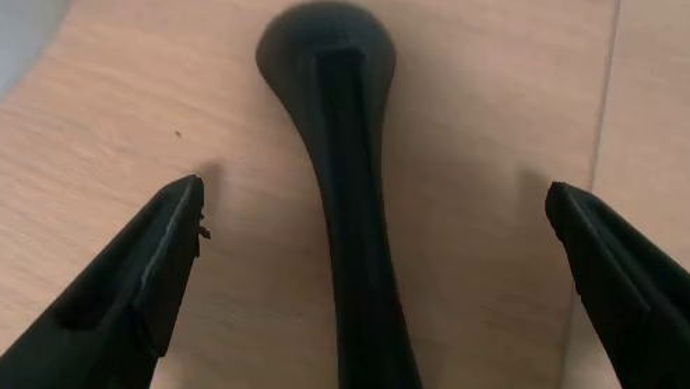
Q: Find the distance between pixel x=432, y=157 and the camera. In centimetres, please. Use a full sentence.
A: Pixel x=432, y=157 sits 15.6 centimetres from the camera.
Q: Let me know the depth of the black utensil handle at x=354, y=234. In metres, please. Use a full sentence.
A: Relative to the camera, the black utensil handle at x=354, y=234 sits at a depth of 0.128 metres.
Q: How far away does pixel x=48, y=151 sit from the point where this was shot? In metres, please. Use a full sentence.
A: Pixel x=48, y=151 sits 0.153 metres from the camera.
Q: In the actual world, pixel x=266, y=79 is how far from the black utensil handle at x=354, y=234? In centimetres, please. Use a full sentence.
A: Between pixel x=266, y=79 and the black utensil handle at x=354, y=234, the distance is 6.4 centimetres.
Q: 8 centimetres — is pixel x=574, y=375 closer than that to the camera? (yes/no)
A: No
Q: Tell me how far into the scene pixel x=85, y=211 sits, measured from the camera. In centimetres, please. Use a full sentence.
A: The camera sees pixel x=85, y=211 at a depth of 14.6 centimetres.
